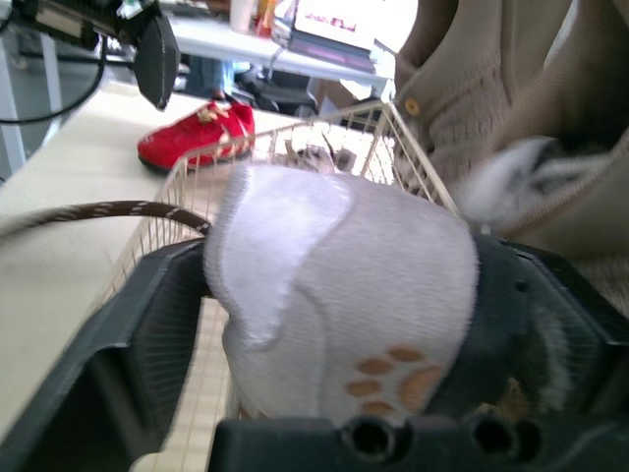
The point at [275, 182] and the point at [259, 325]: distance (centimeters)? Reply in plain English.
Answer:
The distance separating the point at [275, 182] and the point at [259, 325] is roughly 3.1 centimeters.
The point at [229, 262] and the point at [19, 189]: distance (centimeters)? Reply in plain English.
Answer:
The distance separating the point at [229, 262] and the point at [19, 189] is roughly 40.3 centimeters.
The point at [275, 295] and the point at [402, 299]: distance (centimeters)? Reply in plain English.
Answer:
The distance separating the point at [275, 295] and the point at [402, 299] is roughly 2.4 centimeters.
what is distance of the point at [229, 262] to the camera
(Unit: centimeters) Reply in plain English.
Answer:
From the look of it, the point at [229, 262] is 7.5 centimeters from the camera.
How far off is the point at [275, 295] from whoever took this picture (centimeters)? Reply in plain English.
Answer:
Measured from the camera, the point at [275, 295] is 7.3 centimeters away.
